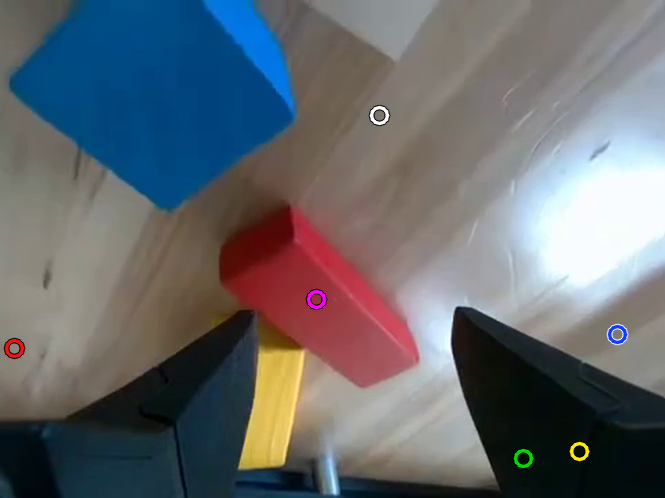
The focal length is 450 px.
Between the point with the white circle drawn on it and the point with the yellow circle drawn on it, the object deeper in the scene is the point with the white circle drawn on it.
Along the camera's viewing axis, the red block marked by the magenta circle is five inches out.
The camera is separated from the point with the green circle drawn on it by three inches.
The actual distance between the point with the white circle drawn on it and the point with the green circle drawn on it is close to three inches.
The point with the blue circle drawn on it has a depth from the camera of eight inches.
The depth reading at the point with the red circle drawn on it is six inches.
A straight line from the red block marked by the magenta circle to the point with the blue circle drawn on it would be six inches long.
